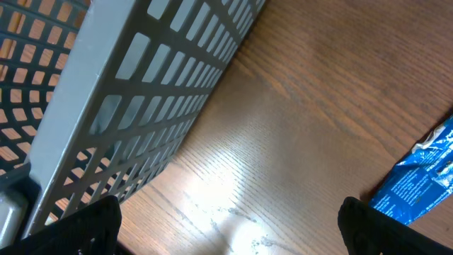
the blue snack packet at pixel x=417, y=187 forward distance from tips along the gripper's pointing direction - 14.4 centimeters
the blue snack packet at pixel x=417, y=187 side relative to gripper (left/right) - right
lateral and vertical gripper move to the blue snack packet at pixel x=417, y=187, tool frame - right: 22.9 centimeters and down: 11.2 centimeters
